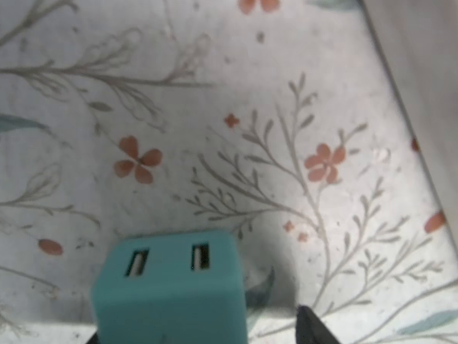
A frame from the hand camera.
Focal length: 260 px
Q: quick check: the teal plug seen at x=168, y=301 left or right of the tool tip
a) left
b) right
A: a
